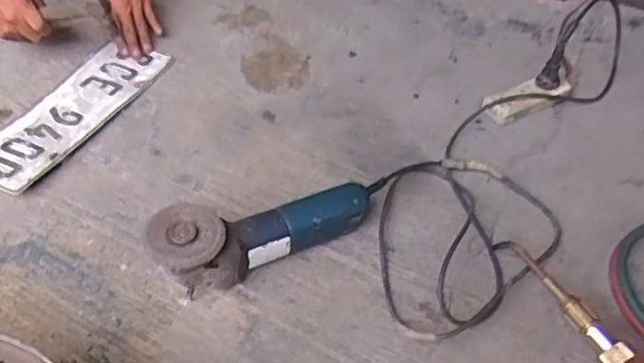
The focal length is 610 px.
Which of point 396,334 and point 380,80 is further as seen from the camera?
point 380,80

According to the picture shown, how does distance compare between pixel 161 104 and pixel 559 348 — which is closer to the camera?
pixel 559 348

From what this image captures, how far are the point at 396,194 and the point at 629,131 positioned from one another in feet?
1.32

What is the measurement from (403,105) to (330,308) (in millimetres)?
413

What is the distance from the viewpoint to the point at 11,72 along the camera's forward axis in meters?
1.03

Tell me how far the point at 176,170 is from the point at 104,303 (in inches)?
9.52

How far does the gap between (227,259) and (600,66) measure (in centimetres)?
77.7

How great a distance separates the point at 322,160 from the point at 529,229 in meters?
0.30

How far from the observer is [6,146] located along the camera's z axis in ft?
2.91

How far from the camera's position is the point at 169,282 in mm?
734

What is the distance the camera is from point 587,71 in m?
1.11

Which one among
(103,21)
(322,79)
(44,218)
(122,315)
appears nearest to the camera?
(122,315)

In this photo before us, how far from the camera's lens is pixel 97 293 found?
2.370 ft

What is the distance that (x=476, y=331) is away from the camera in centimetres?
72.2

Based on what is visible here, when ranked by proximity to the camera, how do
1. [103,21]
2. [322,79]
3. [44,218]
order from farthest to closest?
[322,79], [103,21], [44,218]

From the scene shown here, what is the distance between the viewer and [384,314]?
0.73 meters

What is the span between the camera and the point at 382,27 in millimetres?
1149

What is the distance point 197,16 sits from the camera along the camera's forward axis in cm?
119.1

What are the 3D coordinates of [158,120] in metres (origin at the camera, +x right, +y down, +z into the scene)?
(-0.263, -0.097, 0.958)

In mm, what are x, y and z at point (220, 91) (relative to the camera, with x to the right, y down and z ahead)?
(-170, -149, 1009)

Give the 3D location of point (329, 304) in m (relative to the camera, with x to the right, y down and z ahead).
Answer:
(0.008, 0.151, 0.738)

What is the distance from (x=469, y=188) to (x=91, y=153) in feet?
1.85

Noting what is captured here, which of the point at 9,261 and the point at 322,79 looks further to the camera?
the point at 322,79
